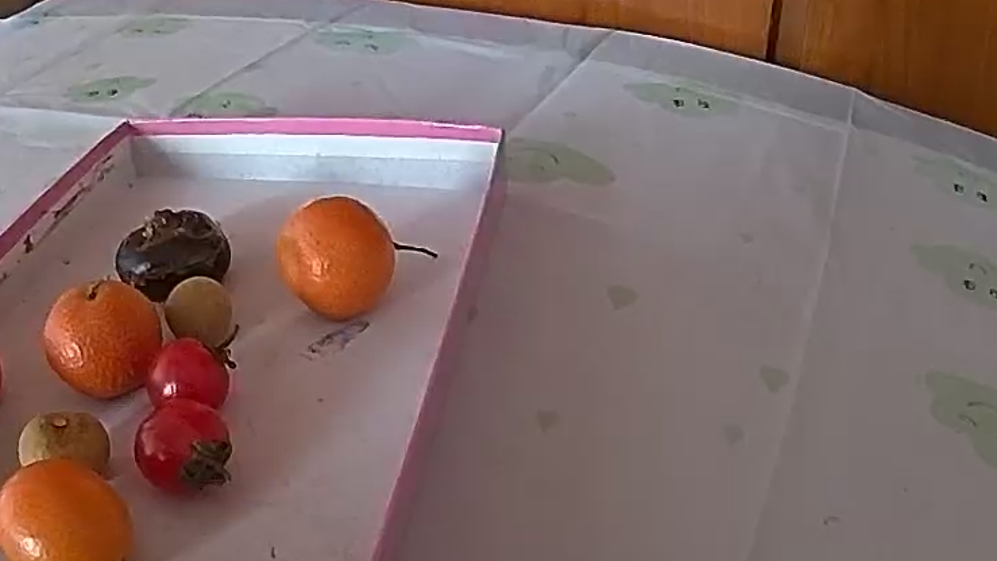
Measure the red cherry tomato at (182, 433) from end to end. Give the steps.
Physical size ≈ 2.7 cm
Edge pixels: (182, 399), (182, 495)
Size in the image = 495 − 399 = 96 px
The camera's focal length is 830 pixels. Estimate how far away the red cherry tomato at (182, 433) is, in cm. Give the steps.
Depth = focal length × physical size ÷ size in the image = 830 × 2.7 ÷ 96 = 23.3 cm
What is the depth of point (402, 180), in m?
0.36
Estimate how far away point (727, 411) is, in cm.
25.9
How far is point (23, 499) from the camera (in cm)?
19.7
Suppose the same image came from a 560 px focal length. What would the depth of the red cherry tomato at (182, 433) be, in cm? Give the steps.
Depth = focal length × physical size ÷ size in the image = 560 × 2.7 ÷ 96 = 15.8 cm
